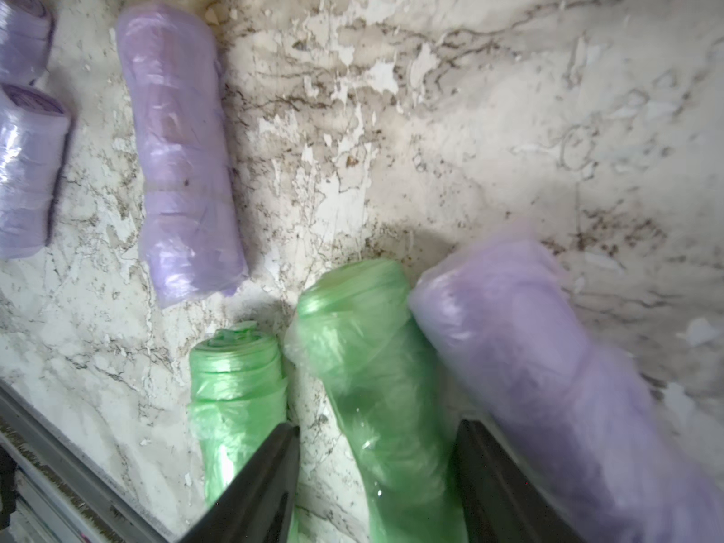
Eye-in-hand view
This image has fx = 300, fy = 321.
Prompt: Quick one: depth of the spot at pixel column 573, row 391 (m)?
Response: 0.067

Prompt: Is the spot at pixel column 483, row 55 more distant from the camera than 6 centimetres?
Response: yes

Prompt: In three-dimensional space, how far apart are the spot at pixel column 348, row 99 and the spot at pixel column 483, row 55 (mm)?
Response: 49

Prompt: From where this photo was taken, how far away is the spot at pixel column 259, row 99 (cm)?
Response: 13.4

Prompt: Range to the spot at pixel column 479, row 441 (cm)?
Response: 8.1

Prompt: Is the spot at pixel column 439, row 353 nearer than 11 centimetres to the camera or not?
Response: yes

